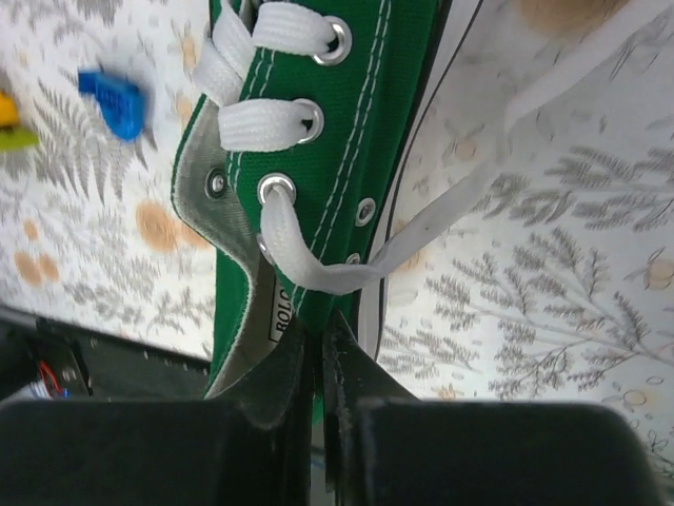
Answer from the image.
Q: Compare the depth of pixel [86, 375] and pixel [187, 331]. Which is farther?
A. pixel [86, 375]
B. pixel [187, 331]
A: A. pixel [86, 375]
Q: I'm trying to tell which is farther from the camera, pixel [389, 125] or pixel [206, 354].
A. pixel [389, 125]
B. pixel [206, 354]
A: B. pixel [206, 354]
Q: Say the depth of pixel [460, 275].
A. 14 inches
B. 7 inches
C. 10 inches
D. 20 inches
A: C. 10 inches
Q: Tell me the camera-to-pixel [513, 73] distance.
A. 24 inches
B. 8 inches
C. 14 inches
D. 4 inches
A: B. 8 inches
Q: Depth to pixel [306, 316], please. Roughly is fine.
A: 5 inches
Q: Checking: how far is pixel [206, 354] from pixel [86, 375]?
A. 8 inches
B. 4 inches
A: A. 8 inches
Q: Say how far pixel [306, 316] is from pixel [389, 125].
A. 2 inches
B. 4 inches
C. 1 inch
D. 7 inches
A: A. 2 inches
